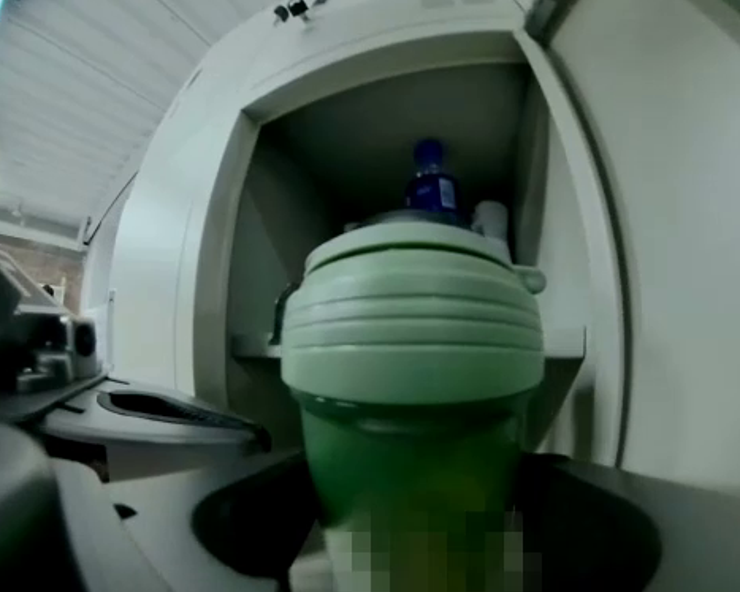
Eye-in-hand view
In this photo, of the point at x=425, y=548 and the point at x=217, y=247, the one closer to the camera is the point at x=425, y=548.
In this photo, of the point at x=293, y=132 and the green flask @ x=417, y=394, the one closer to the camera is the green flask @ x=417, y=394.
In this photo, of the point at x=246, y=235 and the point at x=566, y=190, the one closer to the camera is the point at x=566, y=190.
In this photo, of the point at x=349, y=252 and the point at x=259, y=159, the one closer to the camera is the point at x=349, y=252.
